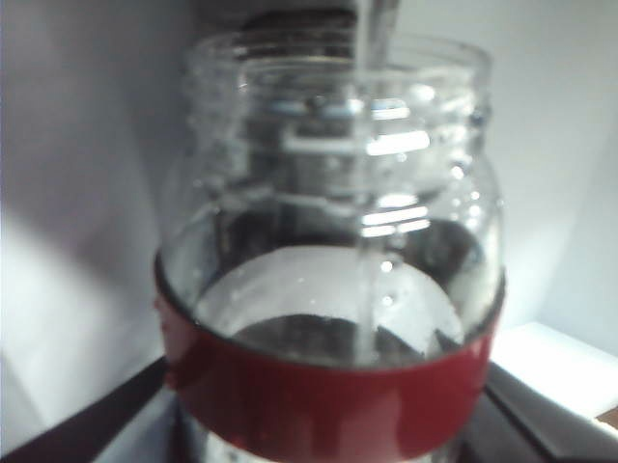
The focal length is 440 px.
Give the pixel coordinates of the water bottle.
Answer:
(333, 280)

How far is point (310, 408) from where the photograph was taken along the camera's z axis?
47mm

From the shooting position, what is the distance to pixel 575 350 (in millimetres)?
240

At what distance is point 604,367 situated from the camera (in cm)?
23.2

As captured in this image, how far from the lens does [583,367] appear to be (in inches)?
9.28
